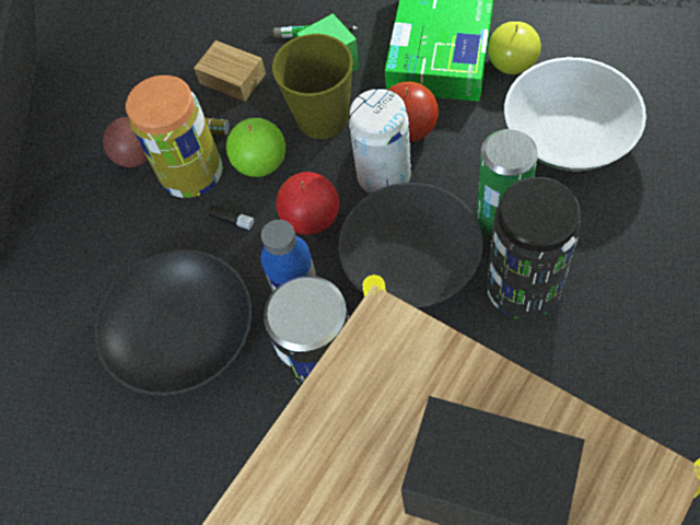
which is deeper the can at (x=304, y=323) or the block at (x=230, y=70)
block

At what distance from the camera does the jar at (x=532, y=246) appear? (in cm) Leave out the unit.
70.5

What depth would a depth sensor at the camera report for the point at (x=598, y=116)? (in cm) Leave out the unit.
93.6

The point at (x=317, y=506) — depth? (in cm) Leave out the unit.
47.5

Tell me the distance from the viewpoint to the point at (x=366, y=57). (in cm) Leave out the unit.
101.7

